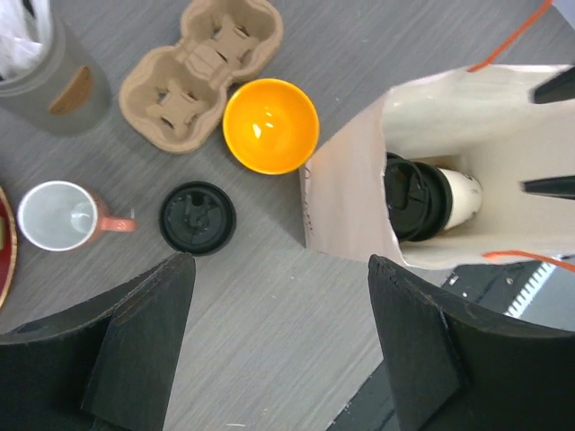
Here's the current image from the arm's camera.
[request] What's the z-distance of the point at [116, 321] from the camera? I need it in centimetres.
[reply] That's 8.0 centimetres.
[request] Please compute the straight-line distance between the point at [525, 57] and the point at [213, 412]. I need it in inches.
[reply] Straight line: 27.1 inches.
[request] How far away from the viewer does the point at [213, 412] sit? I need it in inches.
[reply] Somewhere near 17.5 inches.
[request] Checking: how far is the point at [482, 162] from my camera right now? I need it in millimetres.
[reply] It's roughly 430 millimetres from the lens.
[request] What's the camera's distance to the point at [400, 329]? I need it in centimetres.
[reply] Looks like 10.9 centimetres.
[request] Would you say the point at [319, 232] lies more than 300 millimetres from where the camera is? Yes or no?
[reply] yes
